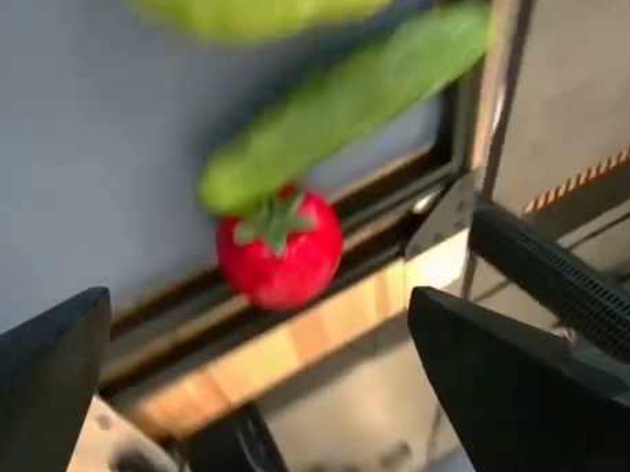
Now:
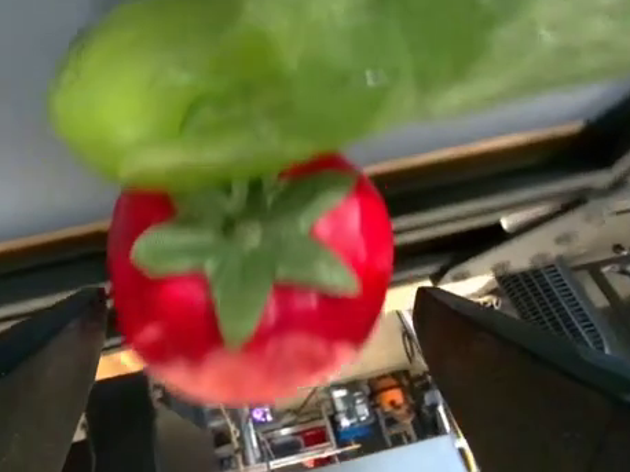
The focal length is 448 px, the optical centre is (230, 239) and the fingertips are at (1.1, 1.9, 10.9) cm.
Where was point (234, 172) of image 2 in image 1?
[261, 197]
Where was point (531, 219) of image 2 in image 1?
[433, 200]
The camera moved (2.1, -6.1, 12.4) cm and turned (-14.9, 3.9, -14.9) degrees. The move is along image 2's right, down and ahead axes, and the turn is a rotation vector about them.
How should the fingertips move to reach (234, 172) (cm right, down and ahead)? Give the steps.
In image 1: (261, 197)
Lens distortion: small
With the camera's turn undone = (261, 197) rotated by (14.9, -3.9, 14.9) degrees = (258, 82)
Parallax in y = 82 - 172 = -90 px
Pixels from centre = 82 - 239 = -157 px
Depth = (focal length × move down - pixels from centre × move ahead) / parallax = (448 × (-6.1) - (-157) × 12.4) / (-90) = (-2732.8 - (-1946.8)) / (-90) = -786 / (-90) = 8.7 cm
Right of the camera = (x - centre x) × depth / focal length = (234 - 230) × 8.7 / 448 = 0.1 cm
Down from the camera = (y - centre y) × depth / focal length = (172 - 239) × 8.7 / 448 = -1.3 cm
From the fingertips = (right, down, depth) - fingertips = (0.1, -1.3, 8.7) - (1.1, 1.9, 10.9) = (-1.0, -3.2, -2.2) cm
Between the fingers? no
